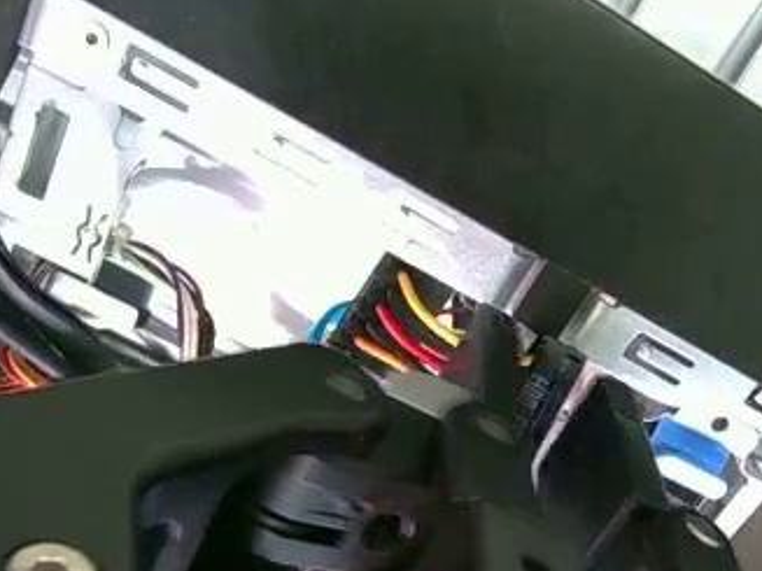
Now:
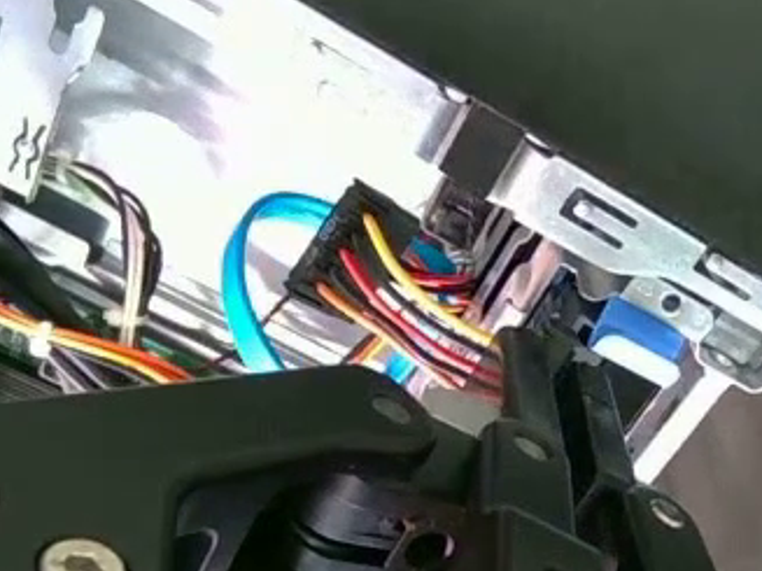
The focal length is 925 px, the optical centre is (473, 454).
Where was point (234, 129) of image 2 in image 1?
[268, 197]
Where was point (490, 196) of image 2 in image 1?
[559, 338]
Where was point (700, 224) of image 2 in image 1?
[751, 365]
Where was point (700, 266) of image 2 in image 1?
[750, 400]
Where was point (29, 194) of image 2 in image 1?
[90, 276]
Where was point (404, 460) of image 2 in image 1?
moved
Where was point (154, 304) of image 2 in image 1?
hidden
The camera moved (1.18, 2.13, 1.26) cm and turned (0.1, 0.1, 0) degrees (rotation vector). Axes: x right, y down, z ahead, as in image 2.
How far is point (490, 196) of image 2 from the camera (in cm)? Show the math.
In image 1: (559, 338)
Lens distortion: small
Corrected for the turn = (559, 338) rotated by (-0.1, -0.1, 0) degrees = (557, 340)
Disparity in y = 340 - 196 = 144 px
Pixels from centre = 340 - 454 = -114 px
Depth = (focal length * move down - pixels from centre * move ahead) / disparity = (925 * 2.13 - (-114) * 1.26) / 144 = (1970.25 - (-143.64)) / 144 = 2113.89 / 144 = 14.7 cm
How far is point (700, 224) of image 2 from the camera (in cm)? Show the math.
In image 1: (751, 365)
Lens distortion: small
Corrected for the turn = (751, 365) rotated by (-0.1, -0.1, 0) degrees = (749, 367)
Disparity in y = 367 - 224 = 143 px
Pixels from centre = 367 - 454 = -87 px
Depth = (focal length * move down - pixels from centre * move ahead) / disparity = (925 * 2.13 - (-87) * 1.26) / 143 = (1970.25 - (-109.62)) / 143 = 2079.87 / 143 = 14.5 cm
